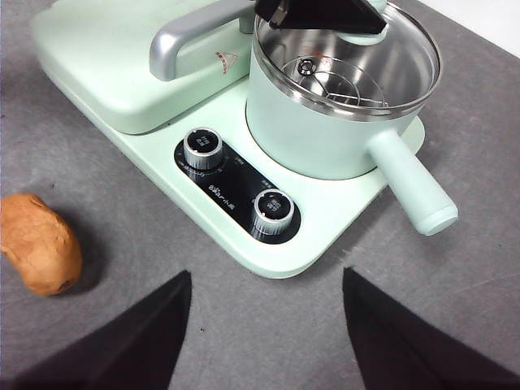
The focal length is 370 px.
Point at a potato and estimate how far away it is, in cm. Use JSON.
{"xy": [36, 244], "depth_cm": 28.0}
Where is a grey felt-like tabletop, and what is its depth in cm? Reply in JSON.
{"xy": [487, 269], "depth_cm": 37.9}
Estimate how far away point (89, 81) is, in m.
0.32
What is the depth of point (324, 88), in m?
0.37
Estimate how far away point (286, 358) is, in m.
0.30
